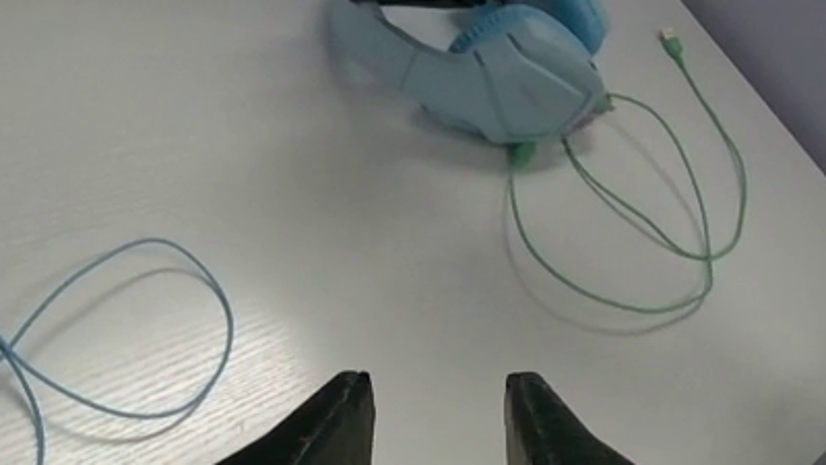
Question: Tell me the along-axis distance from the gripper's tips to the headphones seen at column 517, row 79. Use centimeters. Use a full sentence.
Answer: Counting only the direction the gripper points, the headphones seen at column 517, row 79 is ahead of the jaw tips by 36.9 cm.

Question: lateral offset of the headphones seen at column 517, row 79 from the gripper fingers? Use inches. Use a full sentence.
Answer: Measured left/right from the fingertips, the headphones seen at column 517, row 79 sits 1.6 in right.

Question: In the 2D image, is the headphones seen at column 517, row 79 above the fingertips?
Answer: Yes.

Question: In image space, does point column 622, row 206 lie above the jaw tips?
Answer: Yes.

